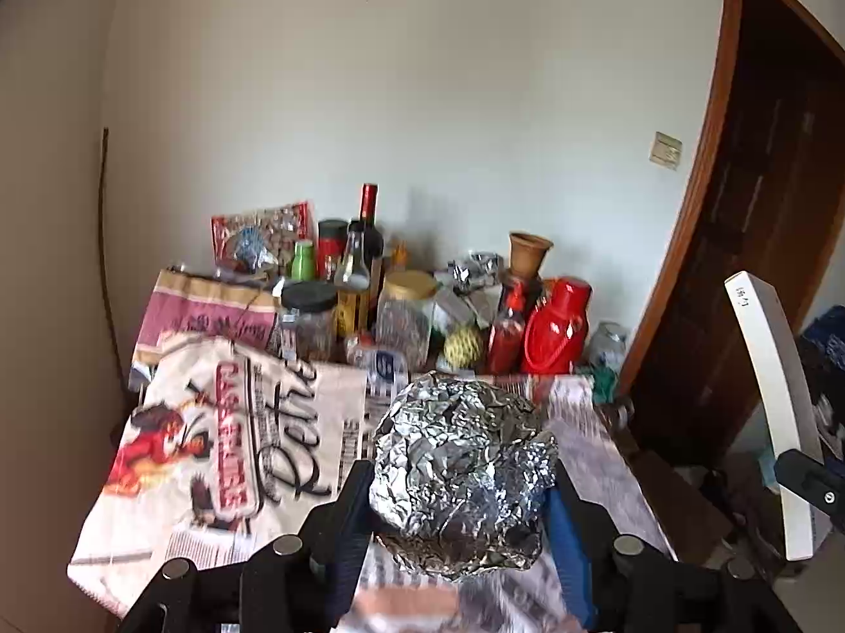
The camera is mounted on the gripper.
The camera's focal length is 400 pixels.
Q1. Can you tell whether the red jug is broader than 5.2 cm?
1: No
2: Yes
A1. 2

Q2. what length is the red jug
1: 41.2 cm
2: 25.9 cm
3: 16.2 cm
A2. 3

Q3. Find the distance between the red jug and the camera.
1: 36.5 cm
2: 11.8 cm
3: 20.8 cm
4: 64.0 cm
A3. 4

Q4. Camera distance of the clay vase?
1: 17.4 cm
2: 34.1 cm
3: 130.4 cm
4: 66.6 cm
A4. 4

